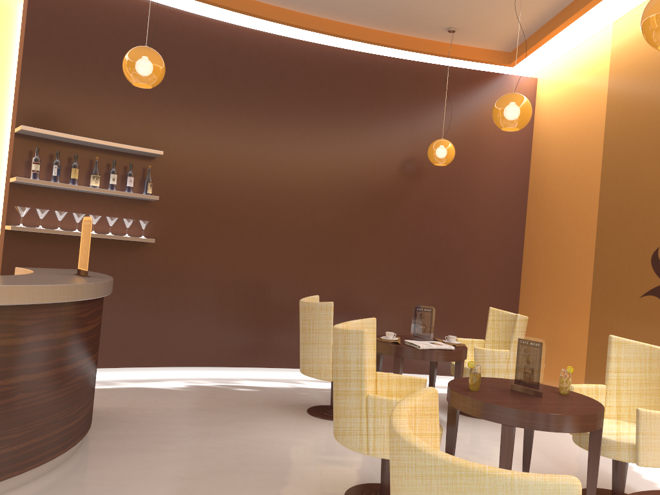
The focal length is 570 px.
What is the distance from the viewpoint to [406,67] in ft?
22.2

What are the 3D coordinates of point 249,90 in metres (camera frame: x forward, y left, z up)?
(6.24, 0.88, 1.71)

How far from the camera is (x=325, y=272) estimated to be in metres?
6.54

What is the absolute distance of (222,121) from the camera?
613cm

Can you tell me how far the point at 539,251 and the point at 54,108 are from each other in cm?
528

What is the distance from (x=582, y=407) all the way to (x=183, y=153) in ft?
14.6

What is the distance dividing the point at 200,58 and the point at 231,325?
9.39 feet

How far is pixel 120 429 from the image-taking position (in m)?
4.15

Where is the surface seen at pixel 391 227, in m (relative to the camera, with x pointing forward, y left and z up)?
(6.72, -0.72, 0.23)

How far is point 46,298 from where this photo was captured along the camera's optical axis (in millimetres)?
3037

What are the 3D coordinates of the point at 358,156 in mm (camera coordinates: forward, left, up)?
(6636, -333, 1051)

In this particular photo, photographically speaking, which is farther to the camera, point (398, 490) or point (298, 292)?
point (298, 292)

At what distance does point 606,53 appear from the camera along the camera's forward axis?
5548 mm

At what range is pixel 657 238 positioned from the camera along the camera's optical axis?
4.59 metres

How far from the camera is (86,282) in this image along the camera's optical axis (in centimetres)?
341

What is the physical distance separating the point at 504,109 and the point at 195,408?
3494mm

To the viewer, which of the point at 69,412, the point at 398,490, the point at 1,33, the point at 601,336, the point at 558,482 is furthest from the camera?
the point at 1,33

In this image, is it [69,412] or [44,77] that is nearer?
[69,412]

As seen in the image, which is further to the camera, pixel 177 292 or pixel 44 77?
pixel 177 292

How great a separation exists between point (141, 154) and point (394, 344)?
310 cm

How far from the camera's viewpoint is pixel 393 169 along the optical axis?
6.72 meters

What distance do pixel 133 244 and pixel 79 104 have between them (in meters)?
1.43

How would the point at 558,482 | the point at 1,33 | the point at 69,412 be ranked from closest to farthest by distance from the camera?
the point at 558,482, the point at 69,412, the point at 1,33
